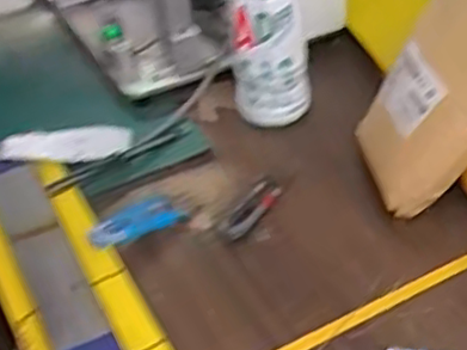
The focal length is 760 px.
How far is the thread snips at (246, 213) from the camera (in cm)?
62.2
